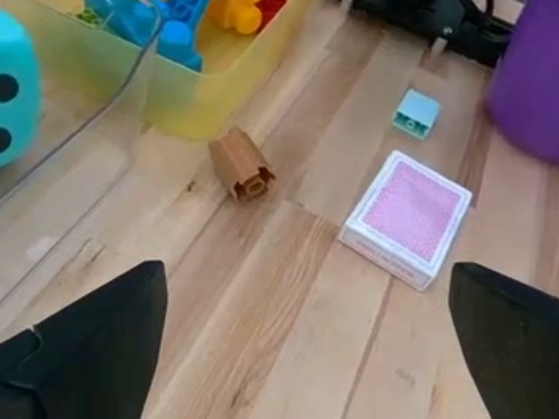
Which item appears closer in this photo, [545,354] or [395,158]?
[545,354]

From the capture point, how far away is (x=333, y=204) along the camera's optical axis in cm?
36.9

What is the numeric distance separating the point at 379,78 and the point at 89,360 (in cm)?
45.2

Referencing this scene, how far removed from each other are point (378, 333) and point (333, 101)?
8.43 inches

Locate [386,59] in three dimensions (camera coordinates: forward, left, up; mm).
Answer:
(505, -104, 147)

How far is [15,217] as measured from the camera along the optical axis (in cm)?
30.3

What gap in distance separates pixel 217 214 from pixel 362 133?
0.155m

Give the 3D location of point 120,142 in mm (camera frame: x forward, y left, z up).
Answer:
(358, 112, 47)

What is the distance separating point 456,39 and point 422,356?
358 millimetres

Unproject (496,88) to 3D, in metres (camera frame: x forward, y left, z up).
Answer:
(0.463, -0.194, 0.109)

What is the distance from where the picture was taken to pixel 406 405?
0.944 ft

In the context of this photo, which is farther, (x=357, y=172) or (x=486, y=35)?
(x=486, y=35)

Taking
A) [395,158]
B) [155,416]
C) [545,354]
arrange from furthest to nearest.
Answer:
1. [395,158]
2. [155,416]
3. [545,354]

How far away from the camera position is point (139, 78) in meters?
0.307

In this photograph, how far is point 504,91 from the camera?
44.7cm

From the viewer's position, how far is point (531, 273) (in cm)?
37.2

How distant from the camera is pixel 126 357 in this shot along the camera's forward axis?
82mm

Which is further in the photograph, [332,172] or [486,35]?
[486,35]

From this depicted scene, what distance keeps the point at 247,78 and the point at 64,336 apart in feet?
1.102

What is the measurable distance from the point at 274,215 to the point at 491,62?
330 millimetres

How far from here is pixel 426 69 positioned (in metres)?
0.510

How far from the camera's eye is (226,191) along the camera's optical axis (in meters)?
0.354

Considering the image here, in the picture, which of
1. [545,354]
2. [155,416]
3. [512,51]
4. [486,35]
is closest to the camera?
[545,354]
